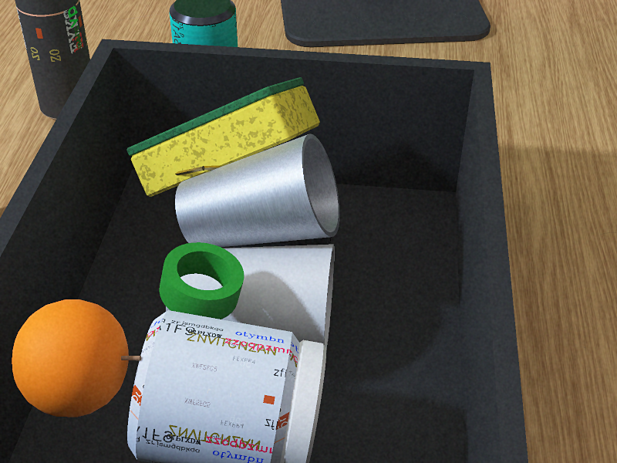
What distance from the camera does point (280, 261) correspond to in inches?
21.99

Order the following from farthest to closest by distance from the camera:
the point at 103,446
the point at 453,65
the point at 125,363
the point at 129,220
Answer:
the point at 129,220
the point at 453,65
the point at 103,446
the point at 125,363

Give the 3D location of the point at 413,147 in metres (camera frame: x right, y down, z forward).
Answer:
(0.085, -0.068, 0.706)

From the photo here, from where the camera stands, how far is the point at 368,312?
627 millimetres

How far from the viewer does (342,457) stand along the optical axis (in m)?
0.536

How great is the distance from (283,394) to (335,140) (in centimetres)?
30.9

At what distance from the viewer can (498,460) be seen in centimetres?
40.6

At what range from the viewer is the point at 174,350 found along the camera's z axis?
450 mm

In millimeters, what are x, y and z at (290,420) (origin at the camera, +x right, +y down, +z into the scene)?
(-9, 96, 446)

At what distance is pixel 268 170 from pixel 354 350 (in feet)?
0.470

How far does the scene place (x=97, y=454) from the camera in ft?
1.762

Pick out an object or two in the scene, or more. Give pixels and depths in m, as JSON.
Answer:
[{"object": "jar", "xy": [224, 393], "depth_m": 0.443}, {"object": "sponge", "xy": [224, 135], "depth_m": 0.577}]

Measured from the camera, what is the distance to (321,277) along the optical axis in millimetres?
547

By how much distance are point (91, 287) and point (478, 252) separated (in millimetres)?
285

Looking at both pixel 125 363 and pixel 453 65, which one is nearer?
pixel 125 363

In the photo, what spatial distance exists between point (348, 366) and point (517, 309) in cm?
13.6

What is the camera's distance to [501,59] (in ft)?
2.952
